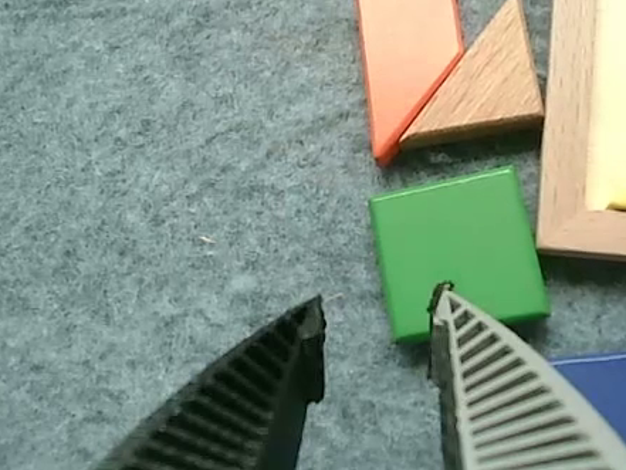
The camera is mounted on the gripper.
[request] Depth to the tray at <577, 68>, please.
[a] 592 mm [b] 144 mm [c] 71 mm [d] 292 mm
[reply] [b]
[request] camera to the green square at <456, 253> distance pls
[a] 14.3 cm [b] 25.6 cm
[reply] [a]
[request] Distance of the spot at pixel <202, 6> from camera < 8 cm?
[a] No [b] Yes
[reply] [a]
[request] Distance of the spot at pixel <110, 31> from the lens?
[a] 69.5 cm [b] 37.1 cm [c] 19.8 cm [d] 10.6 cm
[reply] [c]
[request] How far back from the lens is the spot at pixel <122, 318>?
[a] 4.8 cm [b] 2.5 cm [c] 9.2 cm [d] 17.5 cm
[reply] [d]
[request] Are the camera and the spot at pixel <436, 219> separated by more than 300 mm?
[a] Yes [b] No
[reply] [b]
